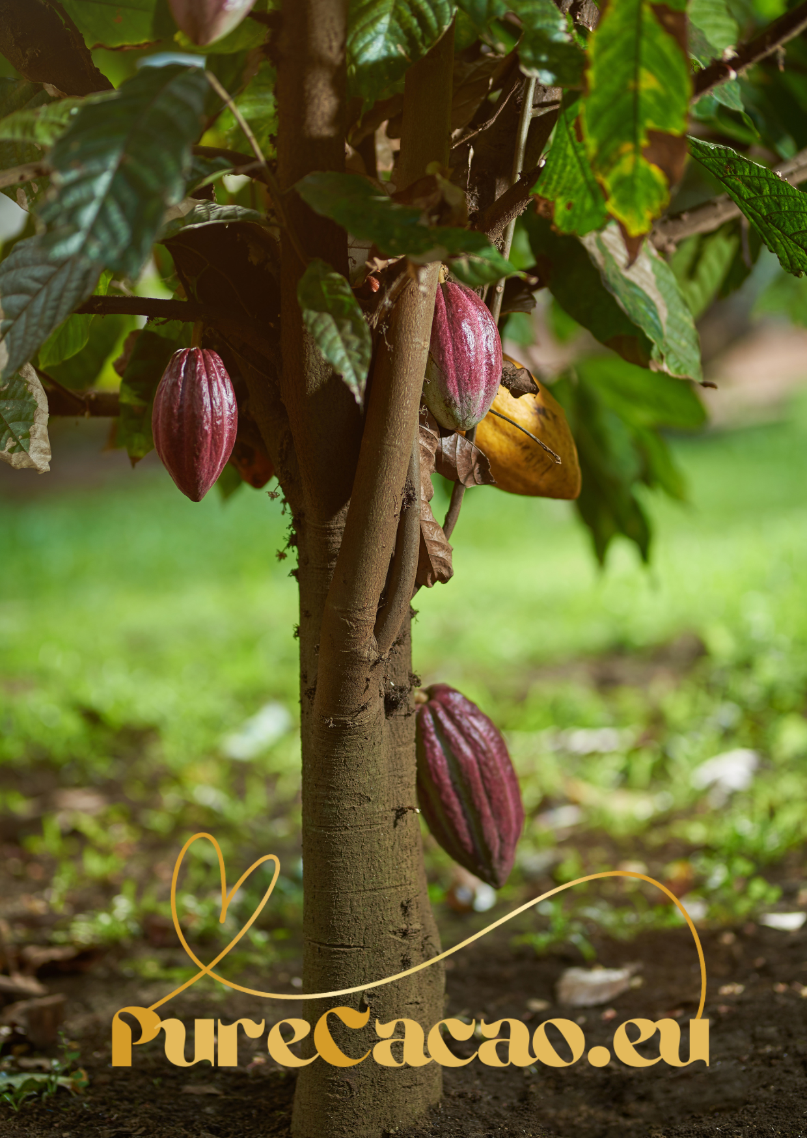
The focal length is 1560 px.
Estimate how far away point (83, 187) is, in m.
1.00
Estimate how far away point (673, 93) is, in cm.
103.1
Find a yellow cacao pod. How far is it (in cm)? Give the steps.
Pixel: (525, 452)
Edge pixels: (504, 356), (559, 497)
Size in pixels = √((559 − 504)² + (497 − 356)²) = 151 px
True size ≈ 13.7 cm
Distance = focal length × true size / size in pixels = 1560 × 13.7 / 151 = 141.5 cm
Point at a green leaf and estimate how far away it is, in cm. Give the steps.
Pixel: (402, 228)
Edge pixels: (297, 182), (511, 273)
Size in pixels = √((511 − 297)² + (273 − 182)²) = 233 px
True size ≈ 16.2 cm
Distance = focal length × true size / size in pixels = 1560 × 16.2 / 233 = 108.5 cm
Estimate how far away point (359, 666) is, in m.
1.29
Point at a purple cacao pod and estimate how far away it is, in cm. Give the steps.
Pixel: (468, 784)
Edge pixels: (438, 684), (498, 887)
Size in pixels = √((498 − 438)² + (887 − 684)²) = 212 px
True size ≈ 19.6 cm
Distance = focal length × true size / size in pixels = 1560 × 19.6 / 212 = 144.2 cm
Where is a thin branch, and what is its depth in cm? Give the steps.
Pixel: (513, 179)
Edge pixels: (495, 322), (530, 79)
Size in pixels = √((530 − 495)² + (322 − 79)²) = 246 px
True size ≈ 20.0 cm
Distance = focal length × true size / size in pixels = 1560 × 20.0 / 246 = 126.8 cm
